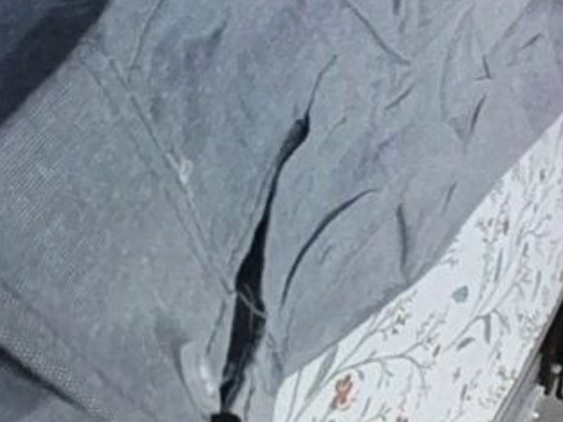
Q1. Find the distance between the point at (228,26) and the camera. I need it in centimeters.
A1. Around 16.4 cm.

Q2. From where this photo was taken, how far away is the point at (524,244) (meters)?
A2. The point at (524,244) sits about 0.425 m away.

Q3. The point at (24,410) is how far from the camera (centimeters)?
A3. Depth: 14.0 cm.

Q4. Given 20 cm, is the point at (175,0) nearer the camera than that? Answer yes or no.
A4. Yes.

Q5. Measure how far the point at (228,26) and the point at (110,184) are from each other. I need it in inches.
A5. Just about 2.3 in.

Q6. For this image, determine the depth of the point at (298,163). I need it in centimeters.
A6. It's about 19.5 cm away.

